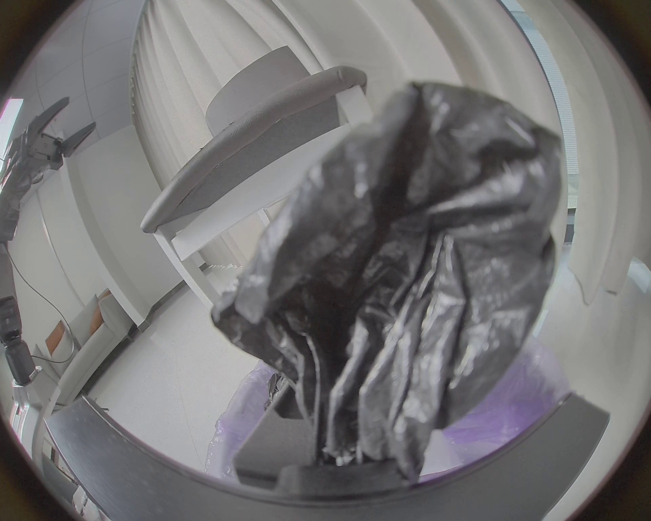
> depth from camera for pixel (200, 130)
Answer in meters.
0.658
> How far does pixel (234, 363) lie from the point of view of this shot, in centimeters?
51.2
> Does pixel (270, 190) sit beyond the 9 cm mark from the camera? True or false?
True.
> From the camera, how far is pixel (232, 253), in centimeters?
130.4
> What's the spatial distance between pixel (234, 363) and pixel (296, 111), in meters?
0.681
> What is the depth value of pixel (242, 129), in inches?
5.0
